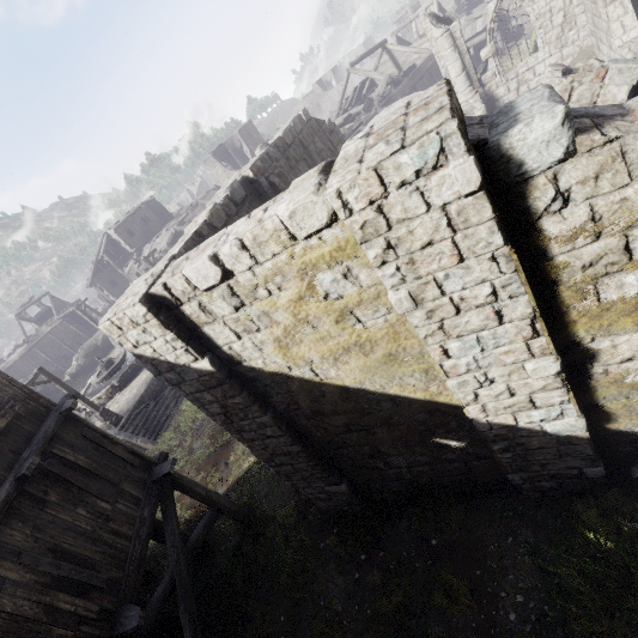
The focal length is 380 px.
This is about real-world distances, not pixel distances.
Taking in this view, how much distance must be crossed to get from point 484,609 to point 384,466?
2.80 meters

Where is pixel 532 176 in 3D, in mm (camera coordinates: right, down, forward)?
(1971, -1314, 3692)

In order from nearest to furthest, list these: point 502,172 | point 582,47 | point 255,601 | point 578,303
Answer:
point 502,172, point 578,303, point 255,601, point 582,47

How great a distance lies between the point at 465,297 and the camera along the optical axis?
4.32 meters

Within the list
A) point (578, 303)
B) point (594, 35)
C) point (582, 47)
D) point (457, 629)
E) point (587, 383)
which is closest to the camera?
point (578, 303)

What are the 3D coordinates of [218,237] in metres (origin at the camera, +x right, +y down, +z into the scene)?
(-1.43, -1.14, 5.46)

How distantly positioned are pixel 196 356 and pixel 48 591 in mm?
4657

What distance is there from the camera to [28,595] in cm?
577

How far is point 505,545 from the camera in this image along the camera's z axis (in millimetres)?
6632

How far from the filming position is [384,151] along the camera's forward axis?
359 centimetres

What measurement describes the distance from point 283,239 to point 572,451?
5257 millimetres

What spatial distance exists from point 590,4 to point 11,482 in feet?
78.8

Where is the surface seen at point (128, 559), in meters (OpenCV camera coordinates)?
(-3.94, 4.97, 7.54)

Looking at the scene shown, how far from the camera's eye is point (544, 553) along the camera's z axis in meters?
6.12

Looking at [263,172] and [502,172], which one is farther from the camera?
[263,172]

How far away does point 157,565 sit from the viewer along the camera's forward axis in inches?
506

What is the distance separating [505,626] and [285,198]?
716 cm

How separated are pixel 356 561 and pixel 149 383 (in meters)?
17.2

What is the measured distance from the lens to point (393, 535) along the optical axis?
842 centimetres

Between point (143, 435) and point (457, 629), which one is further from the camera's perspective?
point (143, 435)

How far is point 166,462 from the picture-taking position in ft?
31.4

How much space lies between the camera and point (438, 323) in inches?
183

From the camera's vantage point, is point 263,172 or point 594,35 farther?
point 594,35
